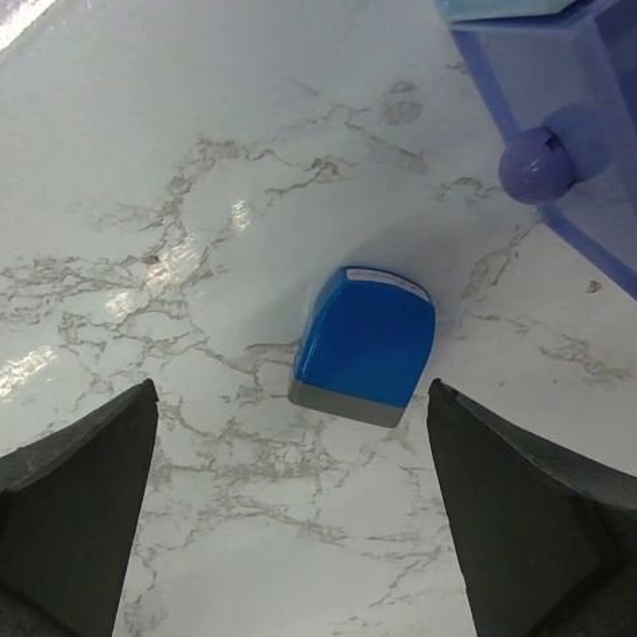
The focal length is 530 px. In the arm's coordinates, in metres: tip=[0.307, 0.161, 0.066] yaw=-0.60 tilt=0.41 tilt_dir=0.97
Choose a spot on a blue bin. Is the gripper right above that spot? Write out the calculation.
Blue bin: pixel (606, 93)
Going straight down, the gripper lands at: (291, 317)
Error right in the image: about 0.055 m
Error up in the image: about 0.080 m
Image right, in the arm's axes = (cos(yaw), sin(yaw)) = (cos(-0.60), sin(-0.60)) = (0.825, -0.565)
Image up, in the arm's axes = (-sin(yaw), cos(yaw)) = (0.565, 0.825)
Move = error right * image right + error up * image up = 0.055 * (0.825, -0.565) + 0.080 * (0.565, 0.825) = (0.091, 0.035) m
New position = tip + move = (0.307, 0.161) + (0.091, 0.035) = (0.398, 0.196) m
Distance to move = sqrt(0.091^2 + 0.035^2) = 0.097 m
Lined up (within 0.02 m)? 0.097 >= 0.02, so no
